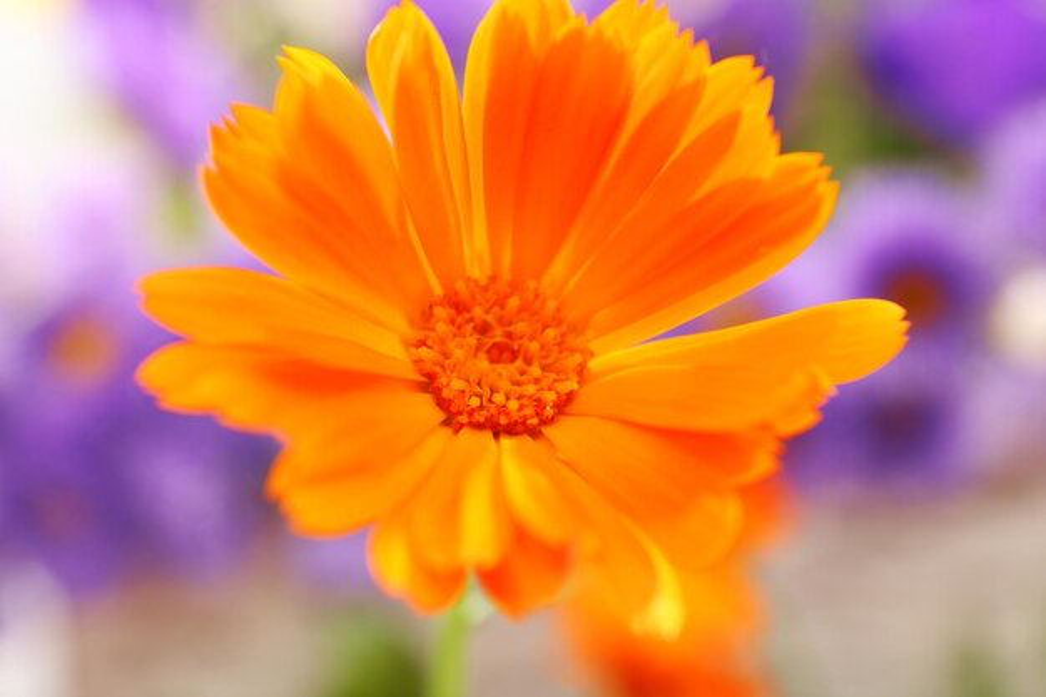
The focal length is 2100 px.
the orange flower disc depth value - 17.8 cm
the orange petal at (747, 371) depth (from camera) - 16.0 cm
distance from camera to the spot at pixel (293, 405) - 15.6 cm
